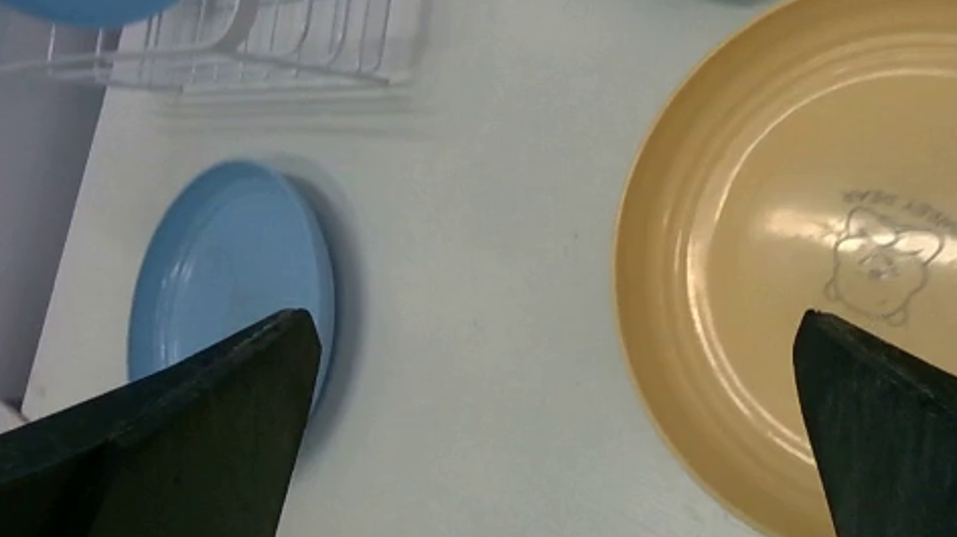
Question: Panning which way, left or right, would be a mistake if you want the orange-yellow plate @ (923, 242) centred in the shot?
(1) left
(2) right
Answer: 1

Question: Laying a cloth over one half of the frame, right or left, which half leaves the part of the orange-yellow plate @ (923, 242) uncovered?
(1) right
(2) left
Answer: 2

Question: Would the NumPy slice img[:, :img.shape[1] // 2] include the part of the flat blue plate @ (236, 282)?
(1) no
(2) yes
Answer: 2

